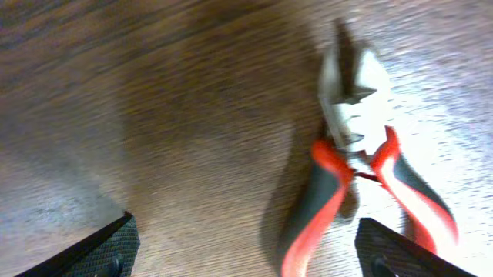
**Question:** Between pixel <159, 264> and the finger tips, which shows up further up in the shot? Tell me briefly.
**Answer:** The finger tips are further up in the shot.

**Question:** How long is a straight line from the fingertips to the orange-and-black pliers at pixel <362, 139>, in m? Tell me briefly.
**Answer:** I estimate 0.054 m.

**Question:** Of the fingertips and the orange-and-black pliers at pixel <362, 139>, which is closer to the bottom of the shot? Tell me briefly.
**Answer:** The fingertips are closer to the bottom edge than the orange-and-black pliers at pixel <362, 139>.

